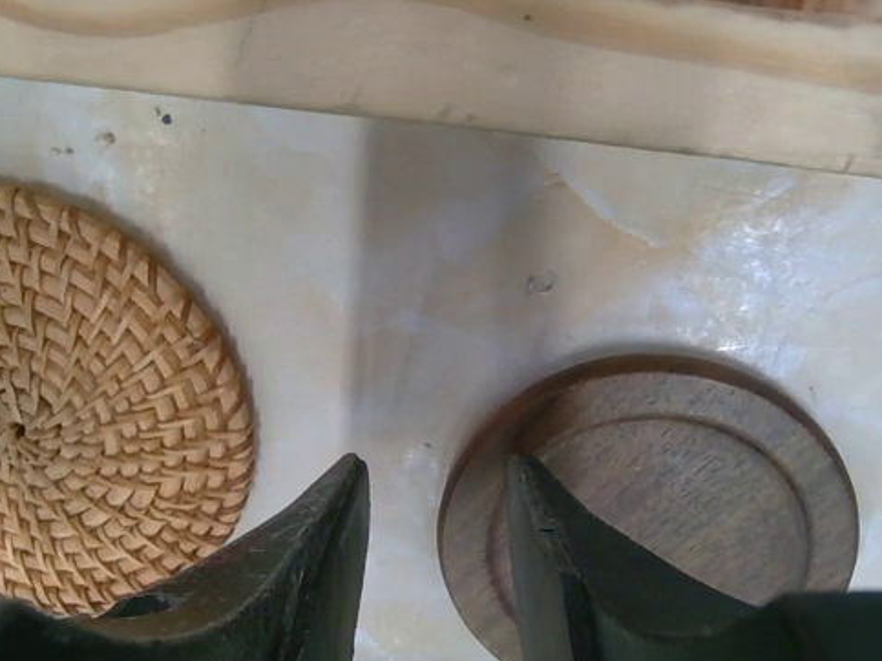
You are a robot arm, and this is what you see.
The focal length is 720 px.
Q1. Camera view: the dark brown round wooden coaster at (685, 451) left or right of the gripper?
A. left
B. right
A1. B.

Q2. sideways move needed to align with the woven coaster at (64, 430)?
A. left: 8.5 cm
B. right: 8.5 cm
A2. A.

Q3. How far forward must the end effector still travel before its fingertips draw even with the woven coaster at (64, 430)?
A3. 1.3 cm.

